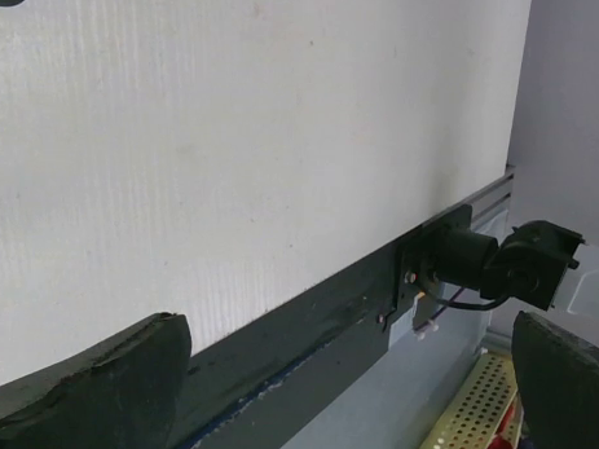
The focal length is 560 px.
The surface at <224, 422> lies at roughly 370 millimeters from the camera.
The distance from the camera to the surface at <42, 337> is 248 millimeters.
The estimated depth of the surface at <142, 286> from the camera is 289 millimeters.
Seen from the camera, the surface at <409, 174> lies further off than the surface at <349, 35> by about 134 millimeters.
From the lens, the surface at <544, 120> is about 795 millimeters away.
